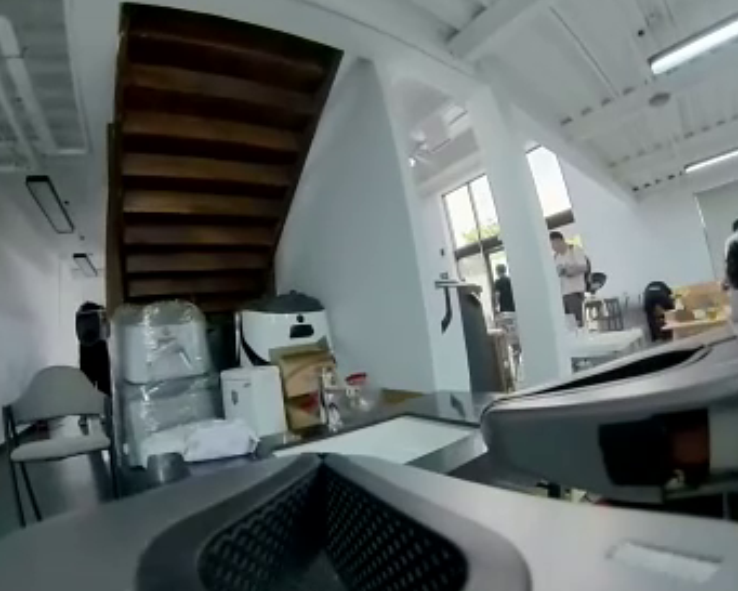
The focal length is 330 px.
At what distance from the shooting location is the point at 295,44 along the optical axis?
1.69 meters

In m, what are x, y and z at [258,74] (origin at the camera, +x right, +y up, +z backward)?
(-0.644, 1.377, -1.706)

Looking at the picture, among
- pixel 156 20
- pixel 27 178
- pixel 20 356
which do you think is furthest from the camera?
pixel 20 356

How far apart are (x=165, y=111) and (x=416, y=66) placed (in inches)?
63.14

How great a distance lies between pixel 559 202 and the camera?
230.57 inches

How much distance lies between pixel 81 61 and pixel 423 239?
6.958ft

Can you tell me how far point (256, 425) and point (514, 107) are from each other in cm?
296.5

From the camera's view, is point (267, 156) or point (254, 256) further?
point (254, 256)

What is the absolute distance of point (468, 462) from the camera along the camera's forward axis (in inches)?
21.81

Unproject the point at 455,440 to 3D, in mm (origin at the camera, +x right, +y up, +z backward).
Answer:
(201, -325, -703)

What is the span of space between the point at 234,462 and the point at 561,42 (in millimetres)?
3225

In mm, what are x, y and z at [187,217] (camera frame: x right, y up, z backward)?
(-1373, 603, -2205)

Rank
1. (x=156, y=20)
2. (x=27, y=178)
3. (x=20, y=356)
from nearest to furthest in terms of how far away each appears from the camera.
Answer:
(x=156, y=20)
(x=27, y=178)
(x=20, y=356)

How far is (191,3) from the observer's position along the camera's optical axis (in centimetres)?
107.5

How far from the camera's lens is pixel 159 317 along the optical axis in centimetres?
154.1

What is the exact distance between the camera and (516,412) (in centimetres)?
12.0

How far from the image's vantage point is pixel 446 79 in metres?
2.00

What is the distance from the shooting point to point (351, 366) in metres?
2.02

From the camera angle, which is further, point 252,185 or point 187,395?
point 252,185

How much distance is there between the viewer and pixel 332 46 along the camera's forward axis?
5.187ft

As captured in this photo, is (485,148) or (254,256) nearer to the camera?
(485,148)

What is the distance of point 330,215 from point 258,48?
1.12 meters

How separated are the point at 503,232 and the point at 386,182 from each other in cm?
93.4
